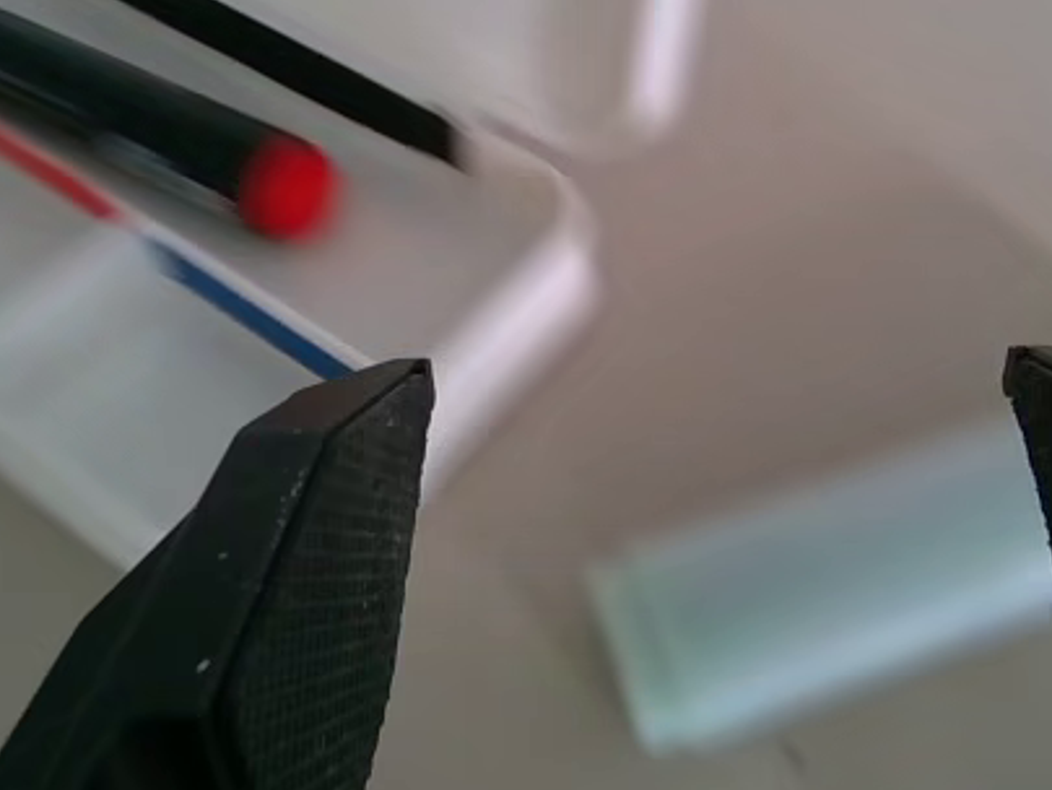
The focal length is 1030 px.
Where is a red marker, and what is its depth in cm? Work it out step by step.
Position in the image: (149, 126)
Opposite edges: (63, 131), (99, 53)
Apparent size = sqrt((99 - 63)^2 + (131 - 53)^2) = 86 px
Real size: about 1.5 cm
Depth = focal length * real size / apparent size = 1030 * 1.5 / 86 = 18.0 cm
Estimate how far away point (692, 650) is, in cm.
13.3
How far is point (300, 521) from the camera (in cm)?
6.9
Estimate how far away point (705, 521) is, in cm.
14.5
